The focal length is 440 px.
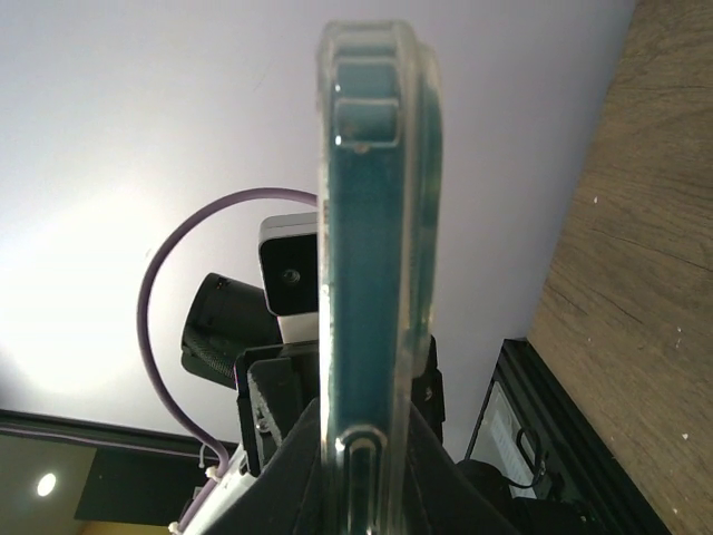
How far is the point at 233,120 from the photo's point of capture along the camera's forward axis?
0.568 metres

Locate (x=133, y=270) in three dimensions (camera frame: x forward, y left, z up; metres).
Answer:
(0.643, 0.329, -0.004)

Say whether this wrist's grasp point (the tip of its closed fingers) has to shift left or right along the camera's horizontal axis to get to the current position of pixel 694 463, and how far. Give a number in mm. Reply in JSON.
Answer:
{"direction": "right", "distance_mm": 242}

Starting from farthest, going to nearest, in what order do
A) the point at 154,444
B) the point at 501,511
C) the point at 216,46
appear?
the point at 154,444 → the point at 216,46 → the point at 501,511

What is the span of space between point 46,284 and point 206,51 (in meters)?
0.424

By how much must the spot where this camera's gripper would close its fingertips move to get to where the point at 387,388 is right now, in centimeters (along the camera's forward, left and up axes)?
(-3.9, -0.3, 1.9)

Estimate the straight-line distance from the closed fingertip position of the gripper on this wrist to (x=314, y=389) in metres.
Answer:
0.107

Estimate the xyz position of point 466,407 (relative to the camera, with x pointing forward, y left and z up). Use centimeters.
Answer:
(73.1, -18.9, -23.6)

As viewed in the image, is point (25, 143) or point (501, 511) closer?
point (501, 511)

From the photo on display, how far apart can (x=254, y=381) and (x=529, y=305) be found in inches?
22.35

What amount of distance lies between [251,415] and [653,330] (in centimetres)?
34.3

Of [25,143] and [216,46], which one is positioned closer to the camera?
[216,46]

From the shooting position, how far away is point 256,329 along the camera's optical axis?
0.275 m

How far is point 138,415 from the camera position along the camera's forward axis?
743 mm

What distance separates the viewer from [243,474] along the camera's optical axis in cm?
33.7

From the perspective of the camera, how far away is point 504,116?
0.569 metres

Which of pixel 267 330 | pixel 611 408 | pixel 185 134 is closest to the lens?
pixel 267 330

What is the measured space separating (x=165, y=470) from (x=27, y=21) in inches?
30.91

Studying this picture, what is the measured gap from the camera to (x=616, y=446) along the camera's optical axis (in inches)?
15.30

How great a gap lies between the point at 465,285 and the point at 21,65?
0.658m

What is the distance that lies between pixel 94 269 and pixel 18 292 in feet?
0.430

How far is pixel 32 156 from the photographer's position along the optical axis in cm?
58.1

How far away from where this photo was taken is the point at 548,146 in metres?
0.581

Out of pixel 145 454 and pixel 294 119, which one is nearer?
pixel 294 119

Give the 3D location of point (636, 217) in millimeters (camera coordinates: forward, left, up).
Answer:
(410, -269, 47)

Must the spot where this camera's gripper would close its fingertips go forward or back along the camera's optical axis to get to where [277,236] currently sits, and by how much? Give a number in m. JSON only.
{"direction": "forward", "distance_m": 0.089}

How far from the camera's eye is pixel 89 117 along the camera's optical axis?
1.845 feet
